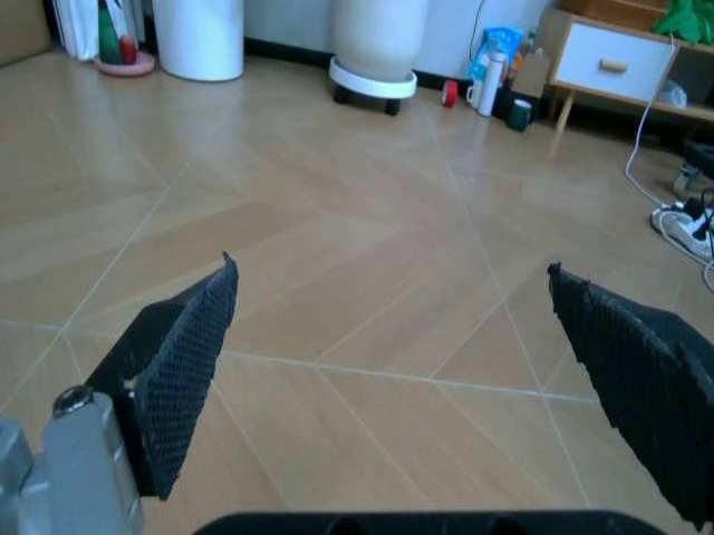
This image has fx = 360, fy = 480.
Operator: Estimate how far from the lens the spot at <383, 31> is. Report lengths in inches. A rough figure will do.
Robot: Its depth is about 55 in.
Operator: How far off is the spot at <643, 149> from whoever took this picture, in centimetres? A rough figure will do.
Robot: Maybe 182 cm.
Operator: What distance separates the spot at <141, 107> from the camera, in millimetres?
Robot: Roughly 1222 mm.
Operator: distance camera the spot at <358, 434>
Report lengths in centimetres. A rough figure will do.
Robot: Somewhere near 54 cm.
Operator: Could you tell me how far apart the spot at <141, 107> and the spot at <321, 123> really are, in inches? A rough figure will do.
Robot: Roughly 25 in.
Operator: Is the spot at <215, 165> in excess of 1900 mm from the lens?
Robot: Nope.
